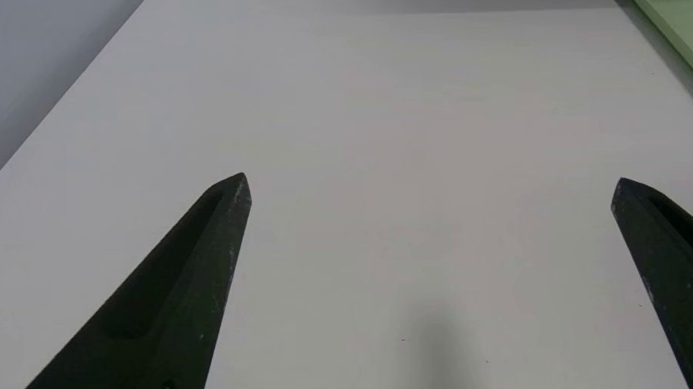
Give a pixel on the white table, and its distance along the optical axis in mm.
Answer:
[394, 117], 304 mm

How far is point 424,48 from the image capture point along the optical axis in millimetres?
364

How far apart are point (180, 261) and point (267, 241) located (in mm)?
150

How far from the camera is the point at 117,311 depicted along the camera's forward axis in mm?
81

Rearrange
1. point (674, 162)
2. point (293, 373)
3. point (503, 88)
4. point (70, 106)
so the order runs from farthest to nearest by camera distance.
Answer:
point (70, 106) > point (503, 88) > point (674, 162) > point (293, 373)

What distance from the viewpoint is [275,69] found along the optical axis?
14.19 inches

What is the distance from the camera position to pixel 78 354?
0.074 meters

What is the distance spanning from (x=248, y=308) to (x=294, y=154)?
103 mm

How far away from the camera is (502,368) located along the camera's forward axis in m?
0.180

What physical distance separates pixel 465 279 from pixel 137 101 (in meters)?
0.255

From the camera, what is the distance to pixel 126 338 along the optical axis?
76 millimetres

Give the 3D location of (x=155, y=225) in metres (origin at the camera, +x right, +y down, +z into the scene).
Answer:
(-0.096, 0.016, 0.257)

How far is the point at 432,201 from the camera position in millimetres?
249

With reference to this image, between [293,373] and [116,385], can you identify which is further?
[293,373]

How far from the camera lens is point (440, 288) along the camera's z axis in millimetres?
210

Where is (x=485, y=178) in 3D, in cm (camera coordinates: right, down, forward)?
(7.4, -0.9, 25.7)

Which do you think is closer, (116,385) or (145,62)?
(116,385)

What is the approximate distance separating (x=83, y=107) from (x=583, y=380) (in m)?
0.338
